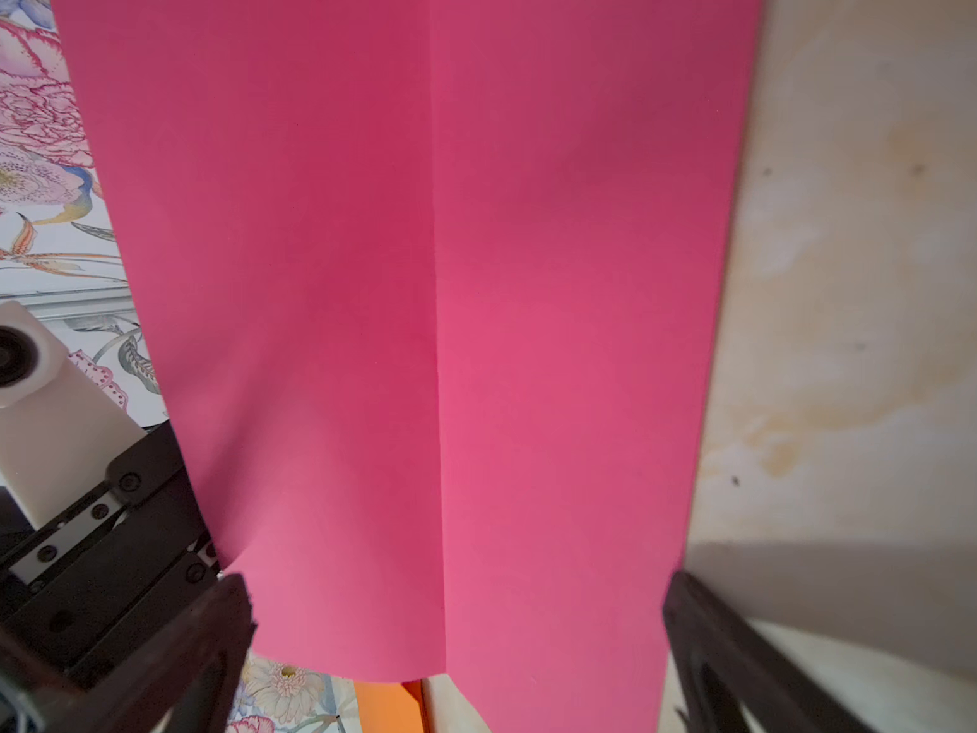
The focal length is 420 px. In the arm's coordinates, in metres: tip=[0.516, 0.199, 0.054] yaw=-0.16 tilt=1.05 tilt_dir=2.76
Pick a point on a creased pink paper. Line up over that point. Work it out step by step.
Creased pink paper: pixel (434, 329)
Where the gripper would land: (590, 542)
Error right in the picture: about -0.064 m
Error up in the picture: about 0.045 m
Picture right, in the arm's axes = (cos(yaw), sin(yaw)) = (cos(-0.16), sin(-0.16)) = (0.987, -0.159)
Picture up, in the arm's axes = (-sin(yaw), cos(yaw)) = (0.159, 0.987)
Move = error right * picture right + error up * picture up = -0.064 * (0.987, -0.159) + 0.045 * (0.159, 0.987) = (-0.056, 0.055) m
Goal = tip + move = (0.516, 0.199) + (-0.056, 0.055) = (0.460, 0.254) m
Length of the move = sqrt((-0.056)^2 + 0.055^2) = 0.078 m
Lined up already (within 0.02 m)? 0.078 >= 0.02, so no
